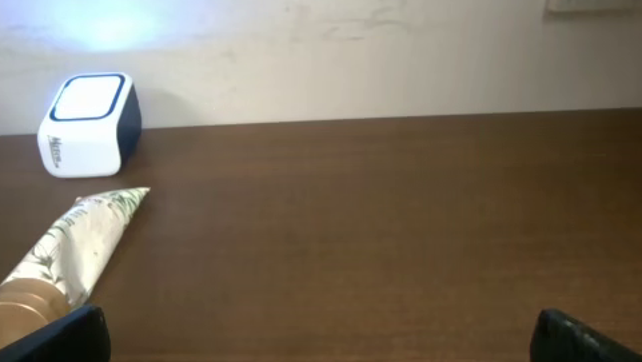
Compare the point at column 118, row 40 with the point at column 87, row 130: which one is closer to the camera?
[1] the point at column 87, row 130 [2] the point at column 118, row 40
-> [1]
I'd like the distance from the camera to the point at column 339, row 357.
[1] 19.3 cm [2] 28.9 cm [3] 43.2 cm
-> [2]
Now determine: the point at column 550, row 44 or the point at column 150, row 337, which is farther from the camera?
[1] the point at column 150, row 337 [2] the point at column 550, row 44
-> [2]
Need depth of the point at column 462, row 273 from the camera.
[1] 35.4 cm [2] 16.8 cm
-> [1]
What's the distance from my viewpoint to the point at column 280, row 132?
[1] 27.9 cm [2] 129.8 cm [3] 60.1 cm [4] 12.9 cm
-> [3]
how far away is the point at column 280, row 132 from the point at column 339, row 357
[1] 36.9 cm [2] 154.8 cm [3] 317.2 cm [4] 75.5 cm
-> [1]
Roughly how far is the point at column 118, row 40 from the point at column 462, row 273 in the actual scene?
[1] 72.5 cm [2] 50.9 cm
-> [2]
